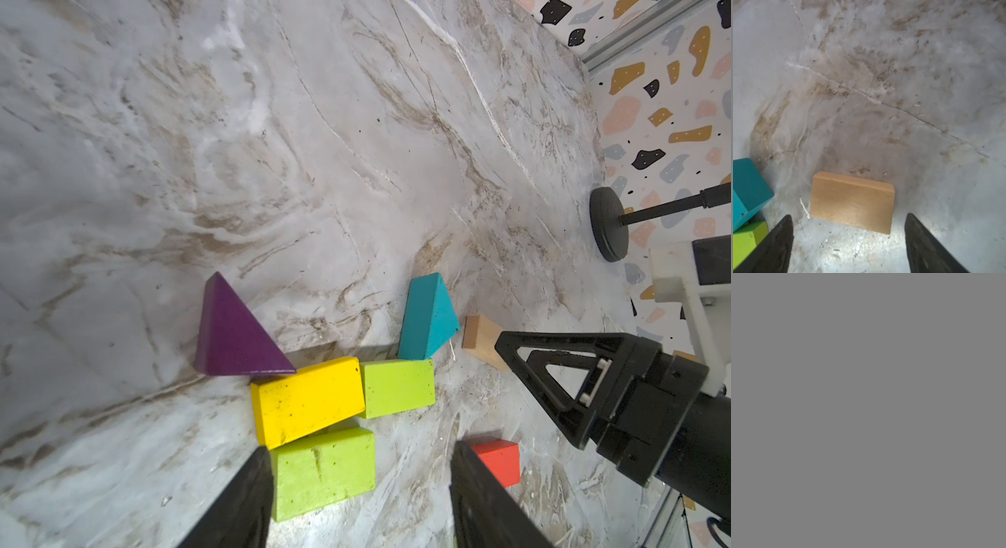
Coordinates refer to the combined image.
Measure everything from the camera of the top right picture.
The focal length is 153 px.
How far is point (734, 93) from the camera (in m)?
0.14
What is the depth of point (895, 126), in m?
0.12
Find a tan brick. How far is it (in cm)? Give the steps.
Position in the image: (852, 203)
Edge pixels: (811, 194), (893, 210)
Size in the image = √((893 − 811)² + (210 − 194)²) = 84 px
Actual size ≈ 5.9 cm
Depth = focal length × actual size ÷ size in the image = 153 × 5.9 ÷ 84 = 10.7 cm
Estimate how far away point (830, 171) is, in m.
0.13
